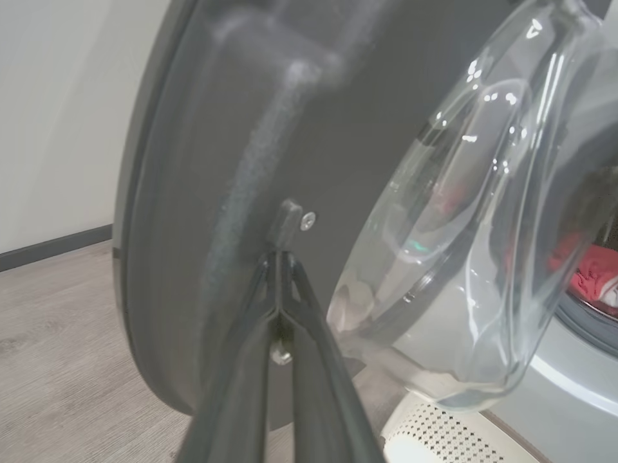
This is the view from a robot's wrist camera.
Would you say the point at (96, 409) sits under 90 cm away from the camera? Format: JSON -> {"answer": true}
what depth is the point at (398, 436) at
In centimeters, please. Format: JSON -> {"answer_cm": 59.0}
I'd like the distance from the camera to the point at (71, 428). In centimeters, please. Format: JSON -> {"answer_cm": 47.2}
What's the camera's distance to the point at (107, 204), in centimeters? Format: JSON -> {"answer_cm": 80.2}
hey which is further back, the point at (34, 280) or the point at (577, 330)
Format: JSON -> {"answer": "point at (34, 280)"}
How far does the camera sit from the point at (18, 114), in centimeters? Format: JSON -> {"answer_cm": 57.5}
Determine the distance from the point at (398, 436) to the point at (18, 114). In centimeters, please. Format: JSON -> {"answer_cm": 97.1}
